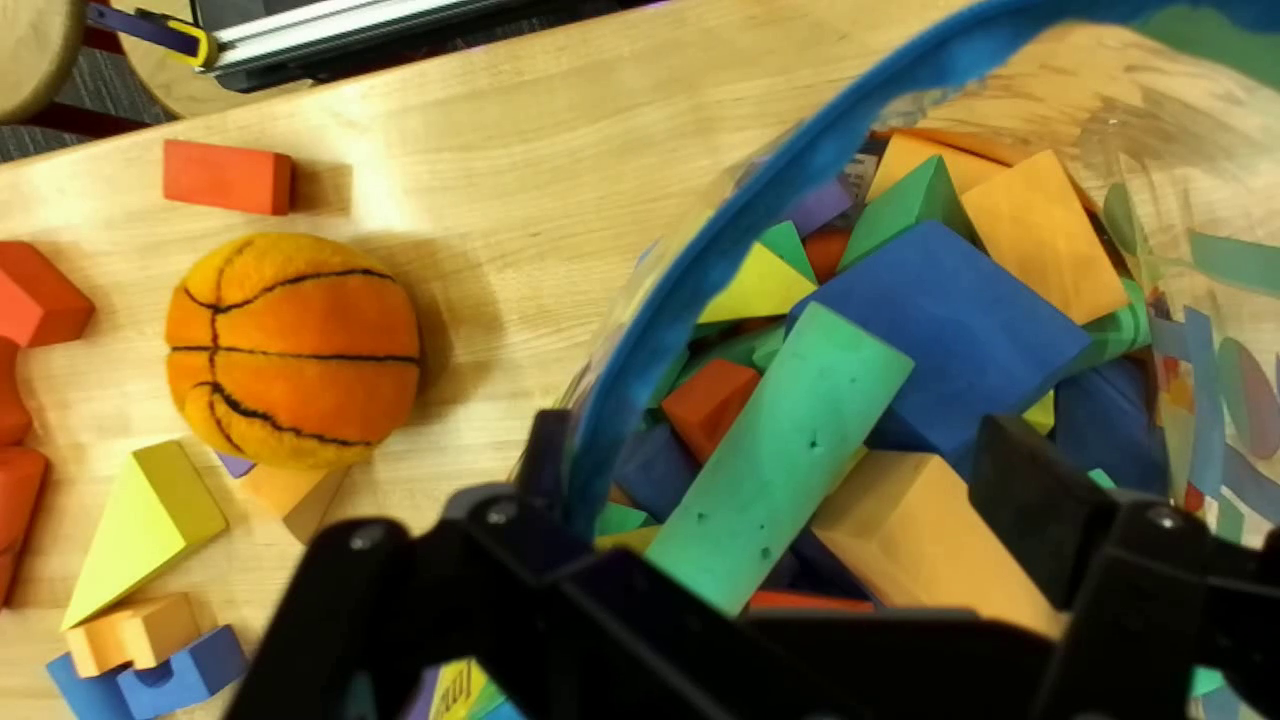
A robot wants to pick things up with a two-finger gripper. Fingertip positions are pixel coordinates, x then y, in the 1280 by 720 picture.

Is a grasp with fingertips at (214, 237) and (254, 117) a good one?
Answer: Yes

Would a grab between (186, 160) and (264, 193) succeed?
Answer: No

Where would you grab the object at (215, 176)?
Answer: [[254, 226], [257, 135]]

